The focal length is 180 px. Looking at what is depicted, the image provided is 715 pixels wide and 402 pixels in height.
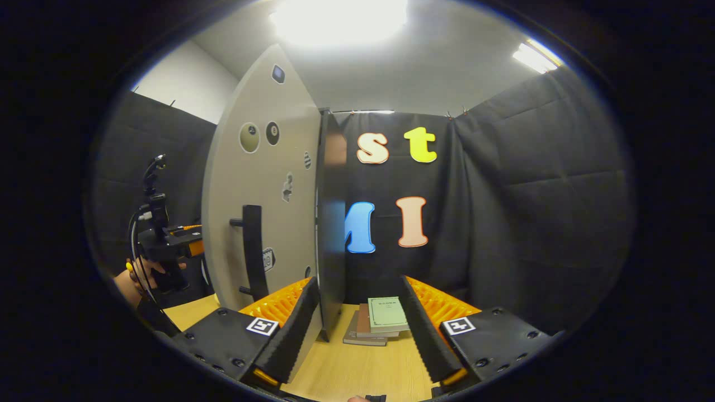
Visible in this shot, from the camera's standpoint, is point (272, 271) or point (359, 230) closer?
point (272, 271)

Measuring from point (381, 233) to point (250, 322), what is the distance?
2.823 ft

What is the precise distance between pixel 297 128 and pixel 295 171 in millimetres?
108

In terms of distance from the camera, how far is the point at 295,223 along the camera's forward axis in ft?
1.121

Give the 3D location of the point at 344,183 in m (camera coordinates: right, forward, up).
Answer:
(-0.055, 0.745, 0.083)

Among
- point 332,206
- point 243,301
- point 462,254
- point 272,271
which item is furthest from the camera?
point 462,254

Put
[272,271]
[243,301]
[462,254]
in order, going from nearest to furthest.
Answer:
[243,301], [272,271], [462,254]

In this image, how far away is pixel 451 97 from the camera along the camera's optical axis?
3.462 feet

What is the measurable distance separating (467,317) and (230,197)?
24.5cm

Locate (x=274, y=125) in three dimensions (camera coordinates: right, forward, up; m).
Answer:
(-0.140, 0.255, 0.146)

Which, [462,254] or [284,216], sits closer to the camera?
[284,216]

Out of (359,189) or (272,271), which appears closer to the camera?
(272,271)

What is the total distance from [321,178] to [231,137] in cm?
30.4

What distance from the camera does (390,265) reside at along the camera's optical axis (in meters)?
0.867

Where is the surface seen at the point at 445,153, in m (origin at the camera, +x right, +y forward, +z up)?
(0.528, 0.945, 0.327)

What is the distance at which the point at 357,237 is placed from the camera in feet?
2.899

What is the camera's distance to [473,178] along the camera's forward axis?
793 mm

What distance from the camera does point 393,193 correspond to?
0.926m

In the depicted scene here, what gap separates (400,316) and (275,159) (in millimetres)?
699

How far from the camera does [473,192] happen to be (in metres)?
0.781

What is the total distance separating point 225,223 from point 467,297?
1008 millimetres

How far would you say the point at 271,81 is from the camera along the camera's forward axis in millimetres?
214

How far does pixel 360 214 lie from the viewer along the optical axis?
90.2 centimetres
